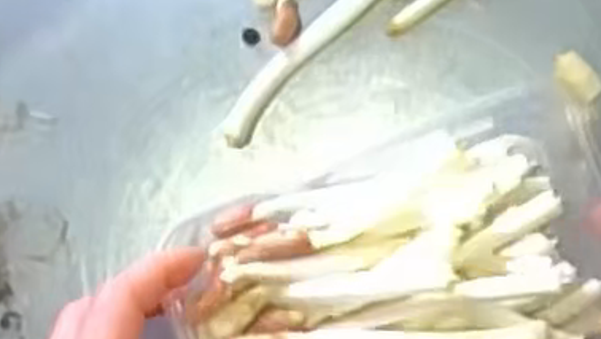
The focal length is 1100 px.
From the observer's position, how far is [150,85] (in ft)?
1.505

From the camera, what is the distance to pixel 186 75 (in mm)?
457

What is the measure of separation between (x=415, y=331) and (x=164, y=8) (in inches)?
6.65

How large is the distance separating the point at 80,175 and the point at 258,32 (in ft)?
0.307

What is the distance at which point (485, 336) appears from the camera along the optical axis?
0.395m

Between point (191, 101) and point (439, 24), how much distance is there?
10.6 cm

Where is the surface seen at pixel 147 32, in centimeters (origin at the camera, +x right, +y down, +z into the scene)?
(-6.3, -5.7, 46.1)

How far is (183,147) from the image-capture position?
0.453 meters

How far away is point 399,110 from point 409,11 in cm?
4.0

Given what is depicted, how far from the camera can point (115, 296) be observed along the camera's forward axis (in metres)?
0.371

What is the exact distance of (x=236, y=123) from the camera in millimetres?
435

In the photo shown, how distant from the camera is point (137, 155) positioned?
456 millimetres

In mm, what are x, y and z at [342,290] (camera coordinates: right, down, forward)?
(16, 44, 405)

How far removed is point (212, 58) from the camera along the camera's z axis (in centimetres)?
45.5

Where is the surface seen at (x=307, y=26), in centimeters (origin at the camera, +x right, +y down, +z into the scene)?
(0.3, -5.8, 44.3)

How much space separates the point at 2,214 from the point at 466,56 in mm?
200

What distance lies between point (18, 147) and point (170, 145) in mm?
64

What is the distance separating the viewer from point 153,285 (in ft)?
1.250
